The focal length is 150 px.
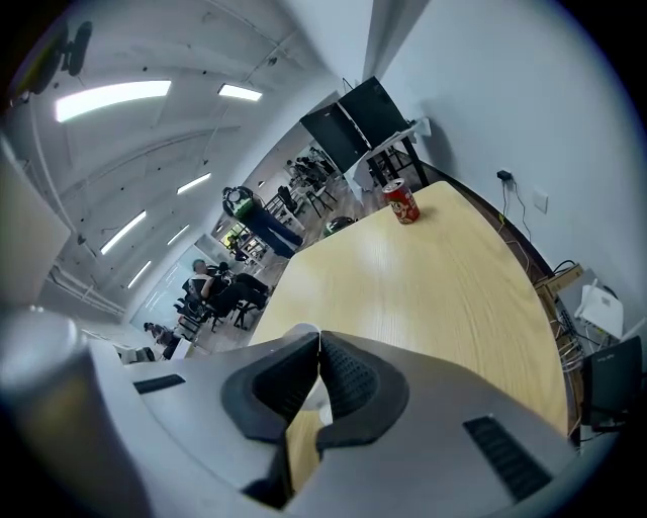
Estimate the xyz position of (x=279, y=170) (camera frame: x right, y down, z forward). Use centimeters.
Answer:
(-139.0, -278.2, 455.7)

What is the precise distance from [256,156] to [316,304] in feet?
17.053

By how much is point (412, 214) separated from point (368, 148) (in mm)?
1136

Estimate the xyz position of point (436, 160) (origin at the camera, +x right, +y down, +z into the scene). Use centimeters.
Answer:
(131.4, -109.0, 134.7)

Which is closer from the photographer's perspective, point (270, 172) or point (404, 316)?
point (404, 316)

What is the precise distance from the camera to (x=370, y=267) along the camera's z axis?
0.304 metres

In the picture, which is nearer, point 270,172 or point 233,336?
point 233,336

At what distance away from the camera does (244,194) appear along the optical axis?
1956mm

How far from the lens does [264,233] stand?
2.393 meters

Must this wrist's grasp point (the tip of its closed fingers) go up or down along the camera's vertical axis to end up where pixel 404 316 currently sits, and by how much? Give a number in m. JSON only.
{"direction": "down", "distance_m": 0.033}

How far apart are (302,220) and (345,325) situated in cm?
410.9

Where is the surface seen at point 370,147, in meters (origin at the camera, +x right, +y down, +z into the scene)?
(0.399, -0.886, 1.071)

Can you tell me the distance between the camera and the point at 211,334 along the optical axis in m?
2.904

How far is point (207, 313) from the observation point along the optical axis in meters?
2.773

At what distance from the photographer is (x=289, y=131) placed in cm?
378.8

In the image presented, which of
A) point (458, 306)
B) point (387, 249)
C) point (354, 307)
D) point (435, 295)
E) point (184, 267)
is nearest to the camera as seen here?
point (458, 306)

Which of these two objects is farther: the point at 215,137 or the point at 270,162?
the point at 270,162

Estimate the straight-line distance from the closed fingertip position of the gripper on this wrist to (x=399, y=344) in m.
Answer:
0.139

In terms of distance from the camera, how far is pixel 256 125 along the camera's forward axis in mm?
3385

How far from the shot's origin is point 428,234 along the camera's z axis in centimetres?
25.2

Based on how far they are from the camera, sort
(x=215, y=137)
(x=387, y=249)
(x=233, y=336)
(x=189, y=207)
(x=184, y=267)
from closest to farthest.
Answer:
(x=387, y=249), (x=233, y=336), (x=215, y=137), (x=189, y=207), (x=184, y=267)

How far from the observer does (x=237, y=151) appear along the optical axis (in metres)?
3.816

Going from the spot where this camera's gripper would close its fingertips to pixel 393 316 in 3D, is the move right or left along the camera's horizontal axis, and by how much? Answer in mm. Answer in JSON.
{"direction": "right", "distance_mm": 112}

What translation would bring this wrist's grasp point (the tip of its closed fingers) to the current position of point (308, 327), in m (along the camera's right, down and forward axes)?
(-0.009, 0.037, 0.073)

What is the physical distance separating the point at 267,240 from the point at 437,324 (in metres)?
2.550

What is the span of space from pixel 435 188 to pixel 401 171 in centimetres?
249.4

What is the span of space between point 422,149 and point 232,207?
8.892ft
